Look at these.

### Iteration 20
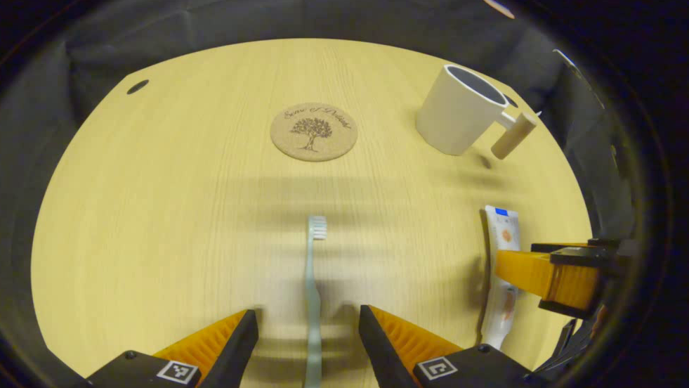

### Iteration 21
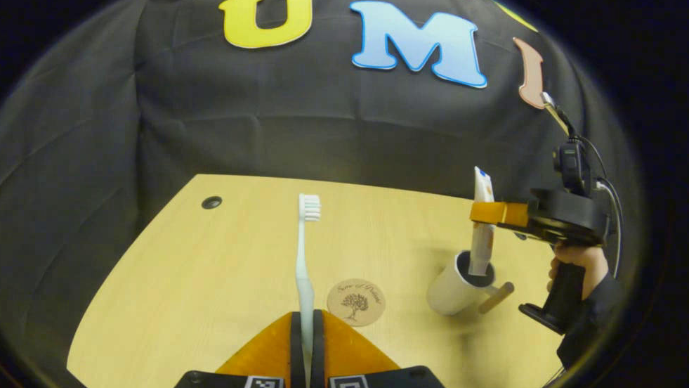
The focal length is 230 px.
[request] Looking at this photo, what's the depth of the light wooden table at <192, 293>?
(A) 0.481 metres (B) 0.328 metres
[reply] (B)
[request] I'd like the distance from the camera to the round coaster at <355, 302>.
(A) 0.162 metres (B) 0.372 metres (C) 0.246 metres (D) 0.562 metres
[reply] (B)
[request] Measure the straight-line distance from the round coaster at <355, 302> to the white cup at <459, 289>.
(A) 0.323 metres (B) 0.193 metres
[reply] (B)
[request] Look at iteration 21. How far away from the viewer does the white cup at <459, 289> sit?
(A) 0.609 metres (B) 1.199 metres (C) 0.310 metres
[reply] (C)
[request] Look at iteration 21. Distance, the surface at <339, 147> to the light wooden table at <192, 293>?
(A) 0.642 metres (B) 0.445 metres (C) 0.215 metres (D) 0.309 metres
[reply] (A)
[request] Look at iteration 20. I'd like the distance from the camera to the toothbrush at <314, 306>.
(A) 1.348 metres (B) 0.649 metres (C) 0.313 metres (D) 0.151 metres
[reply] (D)
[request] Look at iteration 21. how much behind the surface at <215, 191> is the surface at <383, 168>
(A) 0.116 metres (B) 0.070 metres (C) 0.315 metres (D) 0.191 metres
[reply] (A)
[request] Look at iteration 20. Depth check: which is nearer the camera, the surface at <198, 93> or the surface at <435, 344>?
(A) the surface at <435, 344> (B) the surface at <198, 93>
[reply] (A)
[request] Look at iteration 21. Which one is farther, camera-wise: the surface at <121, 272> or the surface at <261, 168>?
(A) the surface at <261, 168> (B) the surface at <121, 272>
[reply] (A)
